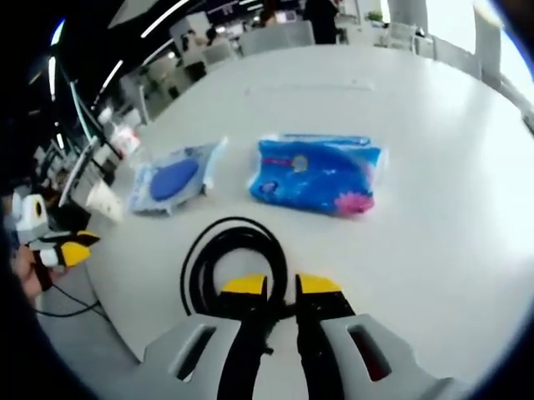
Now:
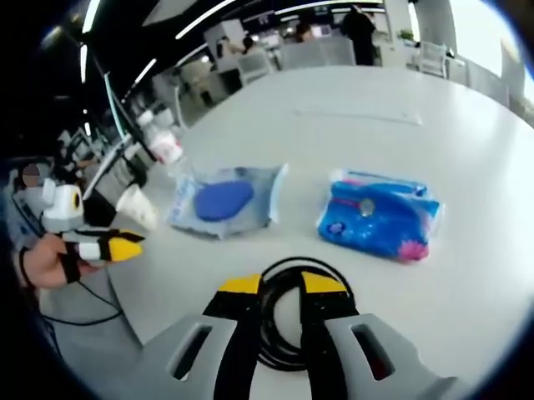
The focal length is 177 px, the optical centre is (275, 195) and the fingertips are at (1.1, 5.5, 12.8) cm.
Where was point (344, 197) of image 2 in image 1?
[275, 156]
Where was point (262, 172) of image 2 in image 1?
[205, 148]
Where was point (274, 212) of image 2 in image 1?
[209, 178]
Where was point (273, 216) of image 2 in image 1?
[207, 182]
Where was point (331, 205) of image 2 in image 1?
[264, 166]
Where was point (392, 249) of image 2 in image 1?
[329, 203]
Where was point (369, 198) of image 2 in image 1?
[301, 154]
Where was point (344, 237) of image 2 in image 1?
[276, 195]
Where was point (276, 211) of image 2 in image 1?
[211, 177]
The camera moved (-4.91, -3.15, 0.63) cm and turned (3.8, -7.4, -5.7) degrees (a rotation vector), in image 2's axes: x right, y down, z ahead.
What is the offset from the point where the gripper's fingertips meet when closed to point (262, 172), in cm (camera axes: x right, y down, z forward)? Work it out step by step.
Match in image 1: (205, 148)
Lens distortion: too large to triangulate
Depth by eye ~ 27.4 cm
Right of the camera = (x - centre x) * depth / focal length = (262 - 275) * 27.4 / 177 = -2.0 cm
Down from the camera = (y - centre y) * depth / focal length = (172 - 195) * 27.4 / 177 = -3.6 cm
Offset = (right, down, depth) - fingertips = (-2.0, -3.6, 27.4) - (1.1, 5.5, 12.8) = (-3.1, -9.1, 14.6) cm
Between the fingers? no
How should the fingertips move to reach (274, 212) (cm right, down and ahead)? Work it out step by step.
Match in image 1: (209, 178)
Lens distortion: too large to triangulate
Depth by eye ~ 20.3 cm
Right of the camera = (x - centre x) * depth / focal length = (274 - 275) * 20.3 / 177 = -0.1 cm
Down from the camera = (y - centre y) * depth / focal length = (212 - 195) * 20.3 / 177 = 1.9 cm
Offset = (right, down, depth) - fingertips = (-0.1, 1.9, 20.3) - (1.1, 5.5, 12.8) = (-1.2, -3.6, 7.5) cm
Between the fingers? no
